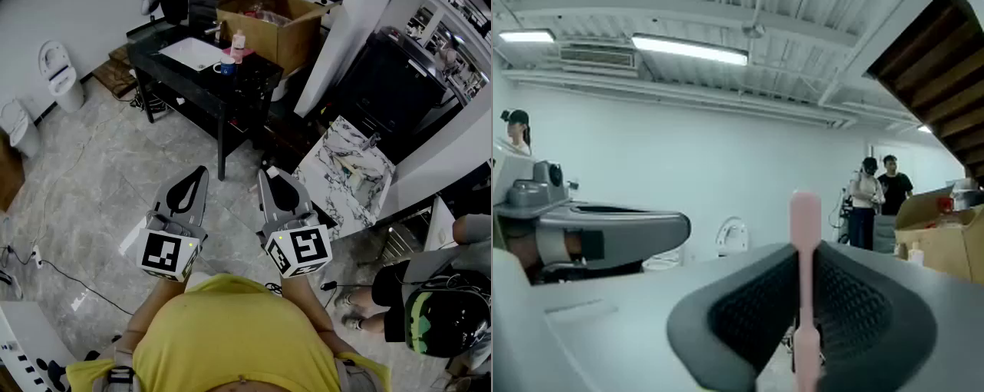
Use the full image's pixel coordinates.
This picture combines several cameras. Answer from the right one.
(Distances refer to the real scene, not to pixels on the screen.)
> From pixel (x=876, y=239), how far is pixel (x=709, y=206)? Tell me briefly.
approx 7.1 ft
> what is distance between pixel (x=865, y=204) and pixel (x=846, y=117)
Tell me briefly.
Just about 4.5 ft.
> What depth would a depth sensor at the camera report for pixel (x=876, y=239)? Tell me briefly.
Roughly 5.3 ft.
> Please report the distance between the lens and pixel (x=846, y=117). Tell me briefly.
Close to 8.9 ft.
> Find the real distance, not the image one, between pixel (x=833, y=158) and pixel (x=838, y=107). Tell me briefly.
Approximately 2.9 ft.
